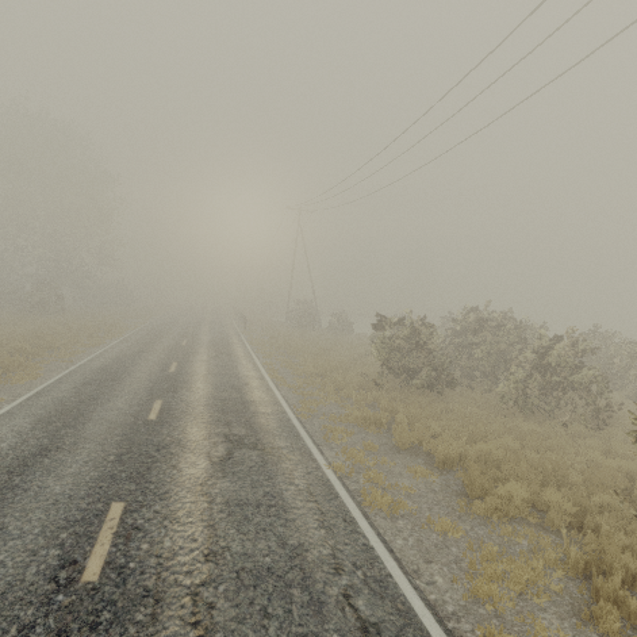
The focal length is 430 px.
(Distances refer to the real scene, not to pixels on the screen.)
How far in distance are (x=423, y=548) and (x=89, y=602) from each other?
14.6 ft

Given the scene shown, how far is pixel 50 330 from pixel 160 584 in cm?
2557

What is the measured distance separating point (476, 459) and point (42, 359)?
1716 cm

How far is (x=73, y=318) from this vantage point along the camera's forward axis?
103 ft

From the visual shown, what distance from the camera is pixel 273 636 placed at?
4280mm

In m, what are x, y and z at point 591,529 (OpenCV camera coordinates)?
(4.55, 3.54, 7.56)

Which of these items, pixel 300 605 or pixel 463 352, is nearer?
pixel 300 605

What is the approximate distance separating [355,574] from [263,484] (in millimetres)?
2535

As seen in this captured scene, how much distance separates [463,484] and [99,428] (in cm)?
784

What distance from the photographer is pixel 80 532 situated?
5565 mm

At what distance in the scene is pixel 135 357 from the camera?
18351 mm

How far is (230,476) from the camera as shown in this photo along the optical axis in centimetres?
767

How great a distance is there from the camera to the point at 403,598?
5.15 metres

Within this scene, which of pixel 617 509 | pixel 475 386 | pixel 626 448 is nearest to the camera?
pixel 617 509

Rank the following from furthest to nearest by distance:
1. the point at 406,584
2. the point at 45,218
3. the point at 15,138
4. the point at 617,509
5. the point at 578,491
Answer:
the point at 45,218 > the point at 15,138 > the point at 578,491 > the point at 617,509 > the point at 406,584

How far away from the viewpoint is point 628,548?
22.1 feet

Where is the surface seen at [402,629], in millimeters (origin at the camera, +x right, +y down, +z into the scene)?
(862, 3255, 4647)

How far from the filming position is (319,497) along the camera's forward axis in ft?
24.2

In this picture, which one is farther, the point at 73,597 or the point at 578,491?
the point at 578,491

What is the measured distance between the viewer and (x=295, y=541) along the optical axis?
595 centimetres

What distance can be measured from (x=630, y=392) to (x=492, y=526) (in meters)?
15.3

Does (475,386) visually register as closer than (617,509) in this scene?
No
